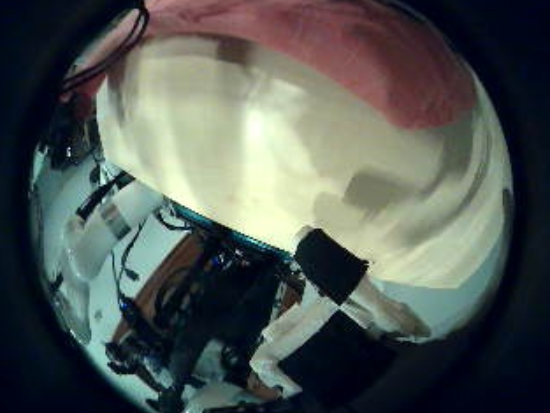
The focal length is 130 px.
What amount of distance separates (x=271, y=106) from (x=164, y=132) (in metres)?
0.122

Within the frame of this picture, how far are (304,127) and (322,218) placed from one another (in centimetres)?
6.9

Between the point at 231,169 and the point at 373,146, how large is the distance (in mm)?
102

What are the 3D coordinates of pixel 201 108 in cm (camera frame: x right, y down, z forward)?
(-5.5, -7.4, 7.5)

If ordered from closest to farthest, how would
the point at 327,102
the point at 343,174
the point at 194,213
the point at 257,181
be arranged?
the point at 327,102, the point at 343,174, the point at 257,181, the point at 194,213

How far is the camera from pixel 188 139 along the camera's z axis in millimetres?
96

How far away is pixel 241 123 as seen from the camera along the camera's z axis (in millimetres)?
76

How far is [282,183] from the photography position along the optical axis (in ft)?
0.315

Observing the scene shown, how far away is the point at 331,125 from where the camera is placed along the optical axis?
2.43 inches

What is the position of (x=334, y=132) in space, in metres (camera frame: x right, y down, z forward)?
(0.033, -0.040, 0.063)

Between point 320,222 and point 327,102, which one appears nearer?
point 327,102

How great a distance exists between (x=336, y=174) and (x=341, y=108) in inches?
1.56

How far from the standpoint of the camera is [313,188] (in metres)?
0.090

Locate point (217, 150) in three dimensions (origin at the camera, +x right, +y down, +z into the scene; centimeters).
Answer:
(-4.6, -4.5, 9.5)

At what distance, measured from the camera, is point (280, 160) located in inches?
3.36

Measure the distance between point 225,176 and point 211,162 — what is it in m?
0.018

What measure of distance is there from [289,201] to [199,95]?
10.7 cm

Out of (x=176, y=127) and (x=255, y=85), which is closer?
(x=255, y=85)

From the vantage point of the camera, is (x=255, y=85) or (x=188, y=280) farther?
(x=188, y=280)

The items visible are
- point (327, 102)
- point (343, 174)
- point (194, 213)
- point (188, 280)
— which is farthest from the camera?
point (194, 213)

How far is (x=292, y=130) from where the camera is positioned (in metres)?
0.071

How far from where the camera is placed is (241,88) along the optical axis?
0.200 ft

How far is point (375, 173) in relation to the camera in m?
0.068
